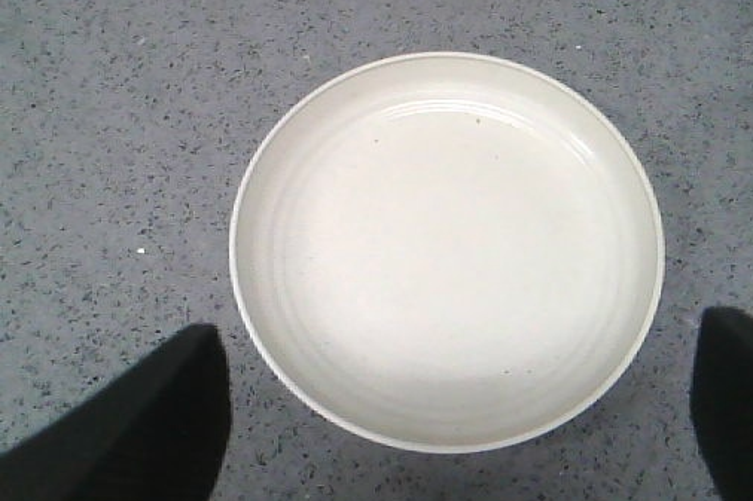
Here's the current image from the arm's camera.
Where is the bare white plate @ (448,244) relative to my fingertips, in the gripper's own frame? left: 0.1 cm; down: 8.4 cm; forward: 21.1 cm
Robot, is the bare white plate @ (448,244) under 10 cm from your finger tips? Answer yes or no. no
